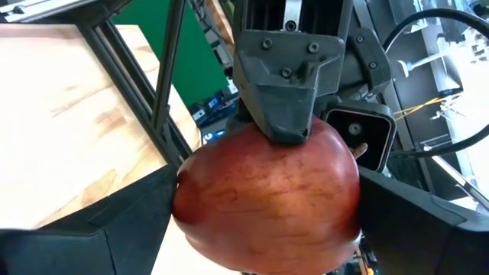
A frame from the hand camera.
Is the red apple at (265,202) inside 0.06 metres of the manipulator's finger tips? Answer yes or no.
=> yes
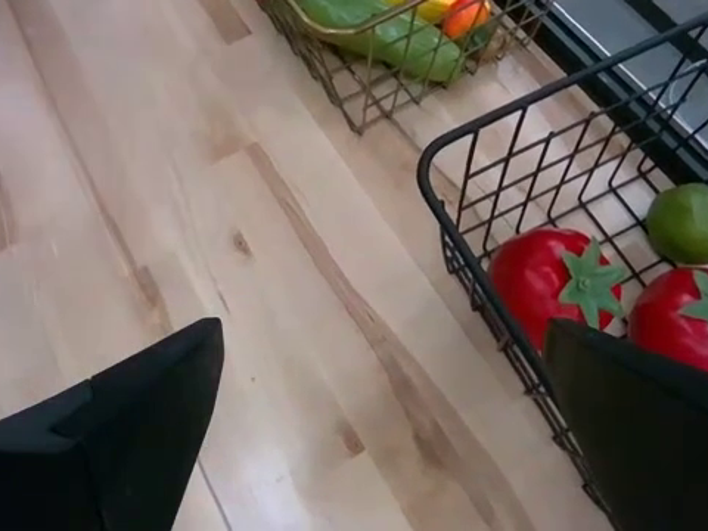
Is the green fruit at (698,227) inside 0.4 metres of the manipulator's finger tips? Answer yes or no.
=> yes
